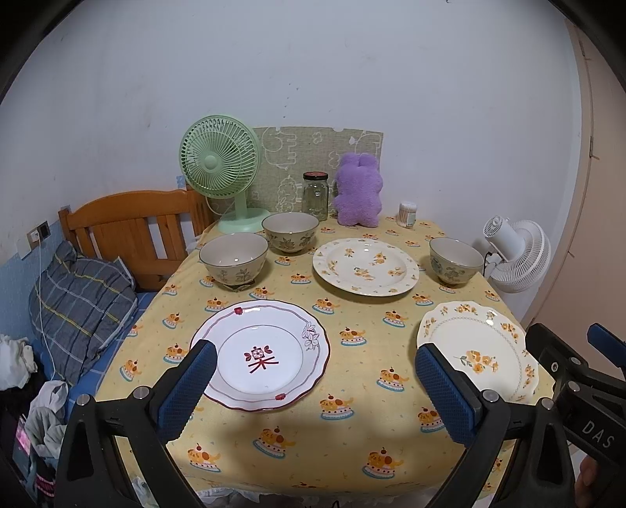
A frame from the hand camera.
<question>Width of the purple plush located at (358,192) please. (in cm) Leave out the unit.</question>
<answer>13.8</answer>
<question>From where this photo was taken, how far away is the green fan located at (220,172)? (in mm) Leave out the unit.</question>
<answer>485</answer>
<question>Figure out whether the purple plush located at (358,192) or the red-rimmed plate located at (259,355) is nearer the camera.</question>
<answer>red-rimmed plate</answer>
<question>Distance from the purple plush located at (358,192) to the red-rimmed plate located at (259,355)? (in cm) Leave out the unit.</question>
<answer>50.7</answer>
